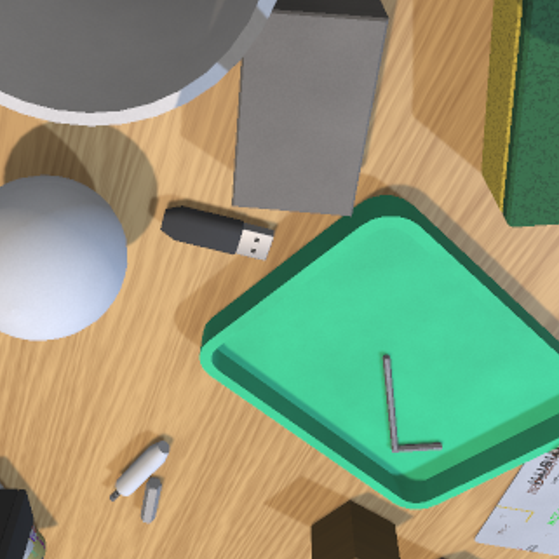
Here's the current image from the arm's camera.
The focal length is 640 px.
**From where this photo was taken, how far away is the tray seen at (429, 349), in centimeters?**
27.9 cm

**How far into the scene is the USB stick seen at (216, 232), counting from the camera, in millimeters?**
236 mm

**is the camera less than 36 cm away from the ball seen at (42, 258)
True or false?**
true

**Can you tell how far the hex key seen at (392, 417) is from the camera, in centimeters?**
30.2 cm

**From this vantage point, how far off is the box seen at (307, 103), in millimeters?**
188 mm

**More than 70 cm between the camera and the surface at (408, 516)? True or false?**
false

